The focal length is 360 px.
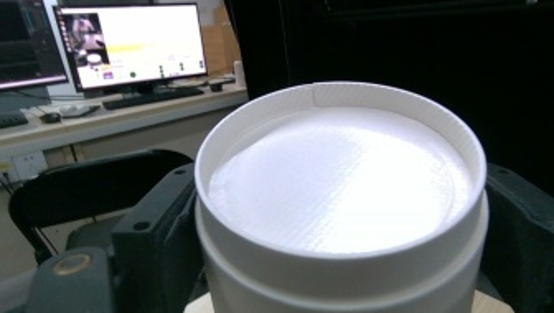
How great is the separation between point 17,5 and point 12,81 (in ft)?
0.956

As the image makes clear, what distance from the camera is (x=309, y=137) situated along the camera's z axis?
0.096 meters

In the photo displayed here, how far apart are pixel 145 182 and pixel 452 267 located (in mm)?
955

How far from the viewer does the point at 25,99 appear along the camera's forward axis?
62.84 inches

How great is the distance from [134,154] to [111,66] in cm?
95.1

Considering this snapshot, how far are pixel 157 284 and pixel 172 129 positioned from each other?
157.2cm

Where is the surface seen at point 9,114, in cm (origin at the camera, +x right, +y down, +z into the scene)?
(-107.2, -16.9, 150.6)

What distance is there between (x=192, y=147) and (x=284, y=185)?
1619 millimetres

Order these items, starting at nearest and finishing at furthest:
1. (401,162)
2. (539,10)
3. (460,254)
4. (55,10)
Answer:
(460,254), (401,162), (539,10), (55,10)

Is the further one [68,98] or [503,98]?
[68,98]

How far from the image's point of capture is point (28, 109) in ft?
5.205

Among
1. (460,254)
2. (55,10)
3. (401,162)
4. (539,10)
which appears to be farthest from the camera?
(55,10)

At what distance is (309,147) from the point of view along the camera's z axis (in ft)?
0.305

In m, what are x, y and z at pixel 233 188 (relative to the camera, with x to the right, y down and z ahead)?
(-0.010, 0.008, 0.085)

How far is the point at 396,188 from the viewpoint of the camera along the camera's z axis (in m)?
0.079

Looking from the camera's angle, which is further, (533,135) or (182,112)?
(182,112)

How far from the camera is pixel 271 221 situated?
0.076m

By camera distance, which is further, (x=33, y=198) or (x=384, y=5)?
(x=384, y=5)

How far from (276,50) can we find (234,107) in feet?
1.402

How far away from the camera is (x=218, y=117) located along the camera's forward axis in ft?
5.594

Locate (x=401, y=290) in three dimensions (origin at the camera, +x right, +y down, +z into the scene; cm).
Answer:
(2.1, 2.3, 6.0)

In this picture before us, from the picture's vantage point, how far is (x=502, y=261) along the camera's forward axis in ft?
0.259

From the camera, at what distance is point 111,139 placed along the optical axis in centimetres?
143.5
